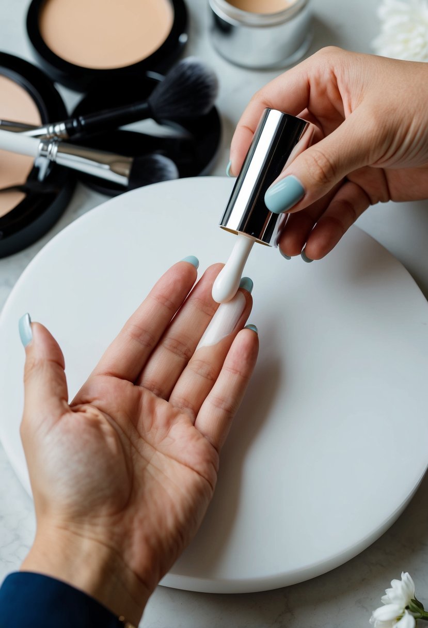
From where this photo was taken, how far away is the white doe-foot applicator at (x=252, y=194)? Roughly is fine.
40 centimeters
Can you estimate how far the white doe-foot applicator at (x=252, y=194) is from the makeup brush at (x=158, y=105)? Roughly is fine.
12 centimeters
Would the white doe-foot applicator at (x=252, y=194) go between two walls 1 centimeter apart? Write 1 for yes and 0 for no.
0
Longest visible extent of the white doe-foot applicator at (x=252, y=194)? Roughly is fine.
9 centimeters
